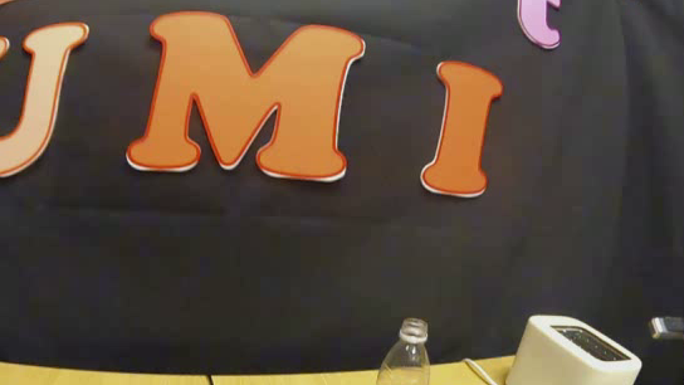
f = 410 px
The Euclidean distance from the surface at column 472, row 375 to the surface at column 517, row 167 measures 0.453m.
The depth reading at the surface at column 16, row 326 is 0.491m.
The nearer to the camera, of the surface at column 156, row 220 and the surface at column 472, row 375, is the surface at column 156, row 220.
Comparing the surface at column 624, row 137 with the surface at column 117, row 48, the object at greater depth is the surface at column 624, row 137.
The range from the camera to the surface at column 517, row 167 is 0.714m.
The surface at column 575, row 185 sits 0.760m from the camera.
